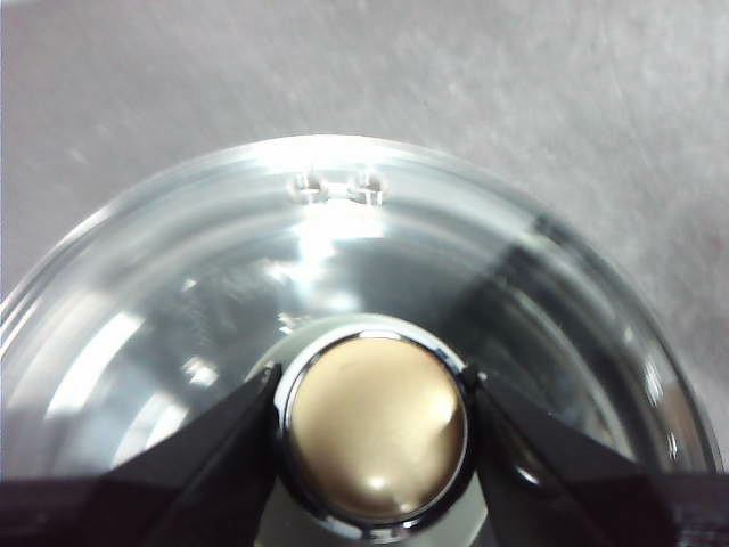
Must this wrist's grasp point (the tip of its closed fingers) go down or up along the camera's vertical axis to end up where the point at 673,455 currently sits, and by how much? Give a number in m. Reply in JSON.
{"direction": "down", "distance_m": 0.032}

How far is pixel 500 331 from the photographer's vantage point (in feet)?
0.667

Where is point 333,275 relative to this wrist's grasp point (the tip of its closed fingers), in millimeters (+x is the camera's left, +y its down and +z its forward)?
(17, -27, 82)

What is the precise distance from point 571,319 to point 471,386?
0.098 m

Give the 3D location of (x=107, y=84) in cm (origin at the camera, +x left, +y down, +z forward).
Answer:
(22.6, -16.1, 44.2)

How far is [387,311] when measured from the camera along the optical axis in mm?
213

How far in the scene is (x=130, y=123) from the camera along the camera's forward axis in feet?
1.381

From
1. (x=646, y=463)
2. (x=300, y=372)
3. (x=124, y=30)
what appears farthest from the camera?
(x=124, y=30)

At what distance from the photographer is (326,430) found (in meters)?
0.103

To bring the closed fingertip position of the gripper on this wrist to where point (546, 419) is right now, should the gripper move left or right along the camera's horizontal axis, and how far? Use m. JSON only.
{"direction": "right", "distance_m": 0.032}

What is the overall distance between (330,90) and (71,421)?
0.367 metres

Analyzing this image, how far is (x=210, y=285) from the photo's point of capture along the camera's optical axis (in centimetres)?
20.8

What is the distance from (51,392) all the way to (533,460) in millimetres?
169

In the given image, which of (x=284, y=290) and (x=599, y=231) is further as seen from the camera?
(x=599, y=231)

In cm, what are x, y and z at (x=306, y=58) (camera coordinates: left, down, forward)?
(6.2, -20.3, 48.7)

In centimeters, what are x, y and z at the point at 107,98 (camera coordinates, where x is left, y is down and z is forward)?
(22.2, -14.7, 43.4)

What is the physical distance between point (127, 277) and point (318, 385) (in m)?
0.133

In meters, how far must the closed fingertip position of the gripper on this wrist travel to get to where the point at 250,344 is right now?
0.090

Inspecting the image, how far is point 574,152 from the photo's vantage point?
0.463 meters

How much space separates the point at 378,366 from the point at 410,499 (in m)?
0.027

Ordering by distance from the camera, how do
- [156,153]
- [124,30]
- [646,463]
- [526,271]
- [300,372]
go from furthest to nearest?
1. [124,30]
2. [156,153]
3. [526,271]
4. [646,463]
5. [300,372]

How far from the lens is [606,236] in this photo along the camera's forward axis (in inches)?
16.36

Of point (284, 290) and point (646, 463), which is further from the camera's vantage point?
point (284, 290)

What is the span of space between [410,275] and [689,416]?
0.110 meters

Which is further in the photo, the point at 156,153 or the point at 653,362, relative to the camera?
the point at 156,153

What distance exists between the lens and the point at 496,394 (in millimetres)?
108

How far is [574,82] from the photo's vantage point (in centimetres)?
51.6
